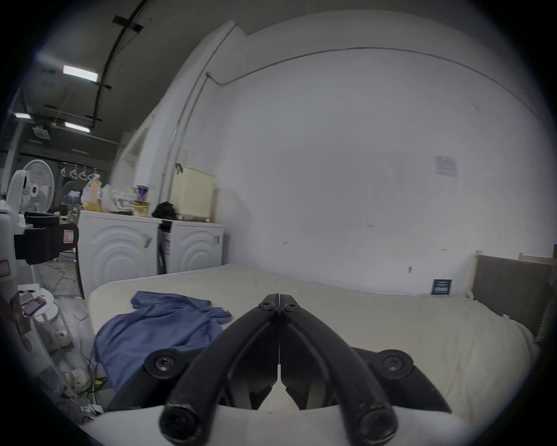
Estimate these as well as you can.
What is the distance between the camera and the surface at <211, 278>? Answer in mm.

943

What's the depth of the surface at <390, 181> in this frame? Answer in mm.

1010

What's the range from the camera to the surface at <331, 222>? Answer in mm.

1204

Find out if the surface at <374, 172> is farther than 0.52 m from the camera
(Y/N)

Y

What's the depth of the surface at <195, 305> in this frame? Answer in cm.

57

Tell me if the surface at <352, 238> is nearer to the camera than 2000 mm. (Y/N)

Y

